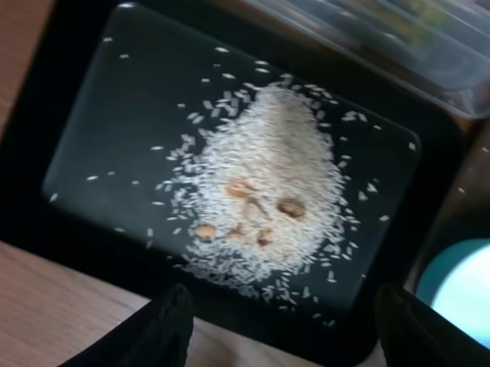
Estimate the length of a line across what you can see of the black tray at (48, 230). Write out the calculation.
True span ≈ 27.5 cm
Edge pixels: (22, 89), (417, 246)
Span in pixels = √((417 - 22)² + (246 - 89)²) = 425 px
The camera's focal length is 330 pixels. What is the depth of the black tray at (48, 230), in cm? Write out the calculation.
Distance = focal length · true span / span in pixels = 330 · 27.5 / 425 = 21.4 cm
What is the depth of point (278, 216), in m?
0.25
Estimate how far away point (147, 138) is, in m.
0.24
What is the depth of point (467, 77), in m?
0.24
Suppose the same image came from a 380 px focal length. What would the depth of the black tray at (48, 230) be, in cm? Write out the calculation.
Distance = focal length · true span / span in pixels = 380 · 27.5 / 425 = 24.6 cm
